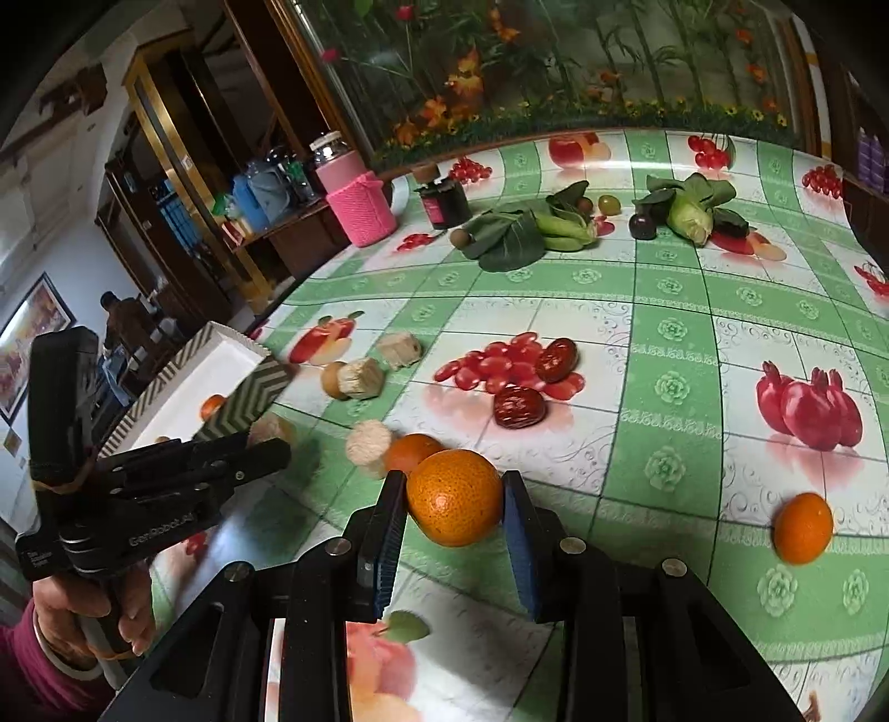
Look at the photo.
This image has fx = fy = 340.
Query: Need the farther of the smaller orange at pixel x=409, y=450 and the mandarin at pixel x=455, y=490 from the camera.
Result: That's the smaller orange.
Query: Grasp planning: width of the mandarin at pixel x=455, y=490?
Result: Approximately 3.2 cm.
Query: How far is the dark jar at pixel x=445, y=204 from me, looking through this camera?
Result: It's about 38.6 cm away.
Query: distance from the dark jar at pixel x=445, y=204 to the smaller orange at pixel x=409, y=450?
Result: Straight line: 35.3 cm.
